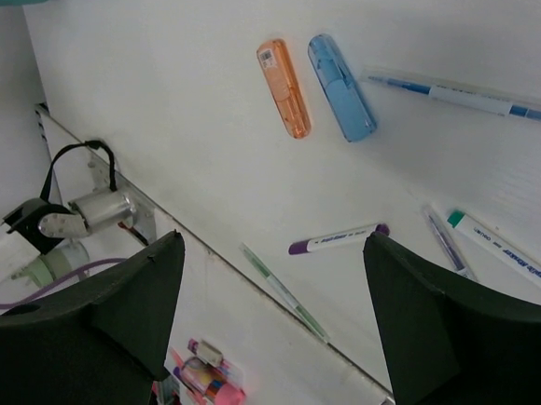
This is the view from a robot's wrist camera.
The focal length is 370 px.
**Question:** How long does the orange highlighter seen at (272, 55) measure from end to end (m)? Format: JSON
**Answer:** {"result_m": 0.085}

**Question:** Not the length, the width: how wide is the orange highlighter seen at (272, 55) (m)? Format: JSON
**Answer:** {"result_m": 0.024}

**Question:** Width of the blue highlighter seen at (355, 120) greater than 0.038 m? Format: JSON
**Answer:** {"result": false}

